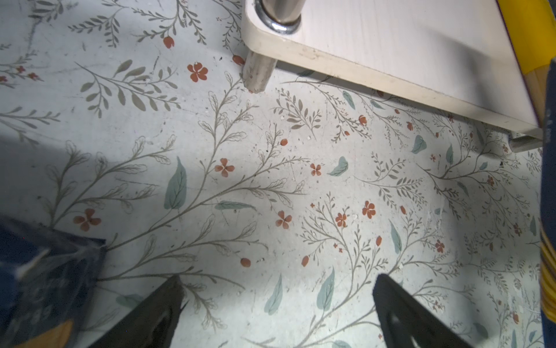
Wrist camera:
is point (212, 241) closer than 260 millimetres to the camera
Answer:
Yes
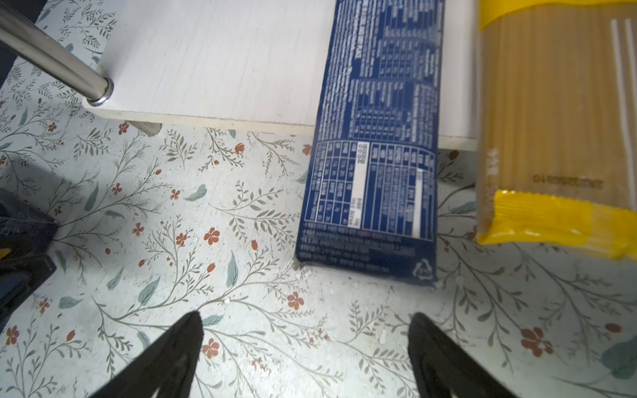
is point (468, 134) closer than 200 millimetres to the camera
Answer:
Yes
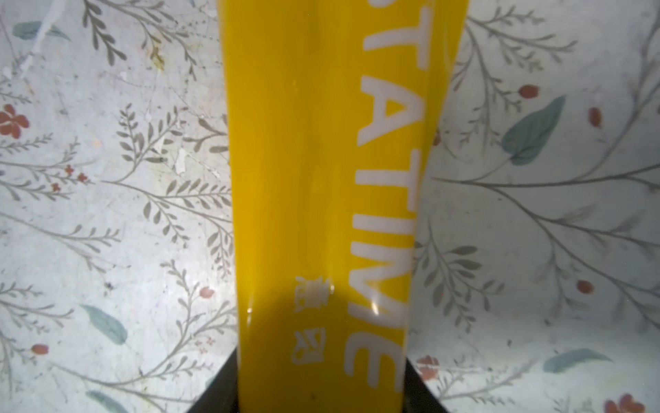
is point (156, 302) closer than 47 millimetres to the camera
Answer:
No
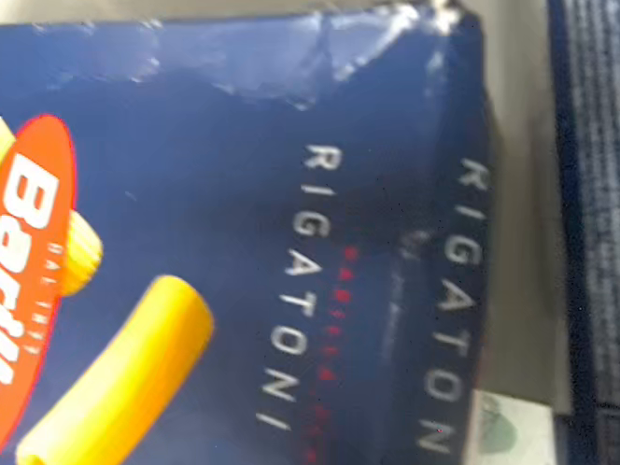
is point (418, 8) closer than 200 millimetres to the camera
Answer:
Yes
